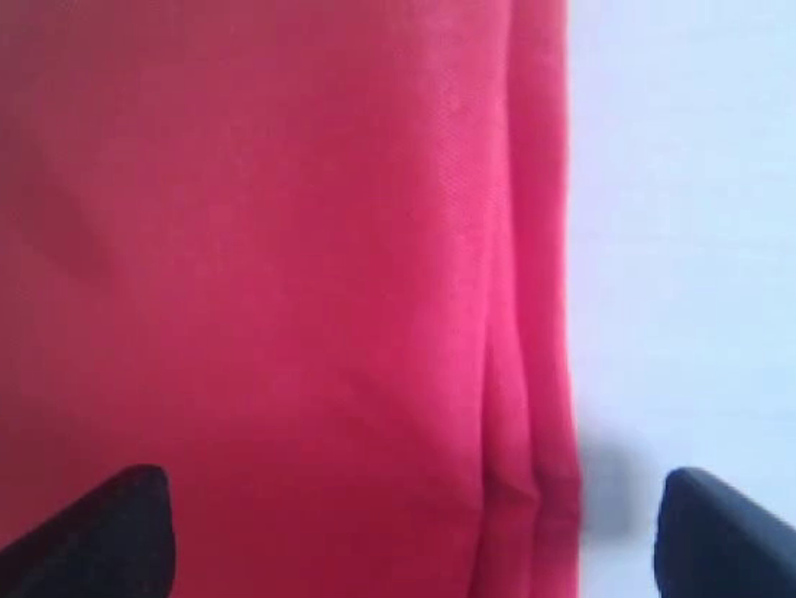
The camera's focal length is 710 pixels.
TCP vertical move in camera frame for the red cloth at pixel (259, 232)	up
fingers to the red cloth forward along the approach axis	2.5cm
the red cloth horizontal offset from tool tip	left 2.9cm
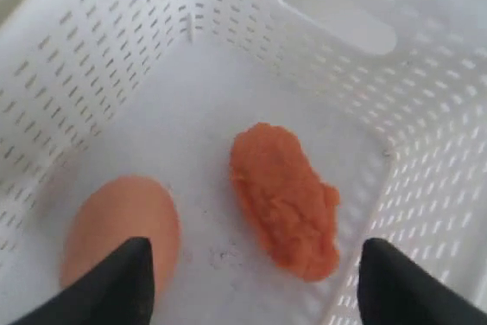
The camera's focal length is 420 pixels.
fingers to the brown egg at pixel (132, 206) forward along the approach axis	4.7cm
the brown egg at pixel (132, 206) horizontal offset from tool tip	left 4.8cm
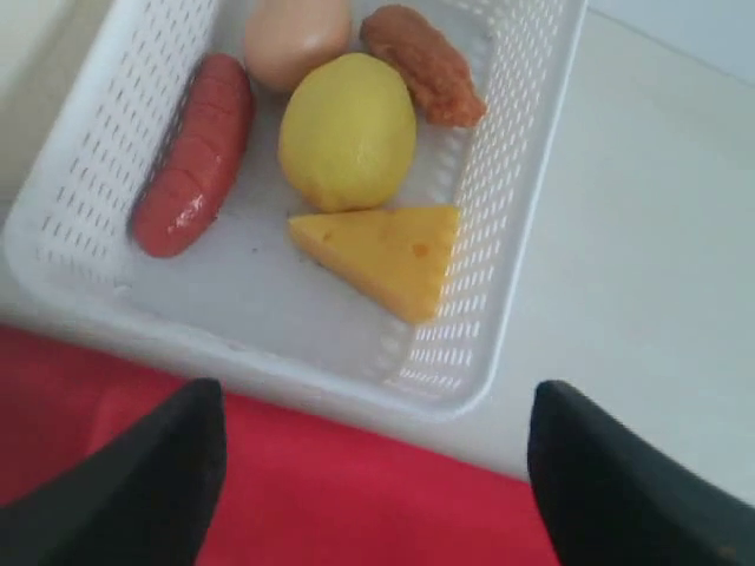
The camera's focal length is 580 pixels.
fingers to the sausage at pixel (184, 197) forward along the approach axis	12.7cm
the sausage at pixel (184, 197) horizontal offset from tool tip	left 7.6cm
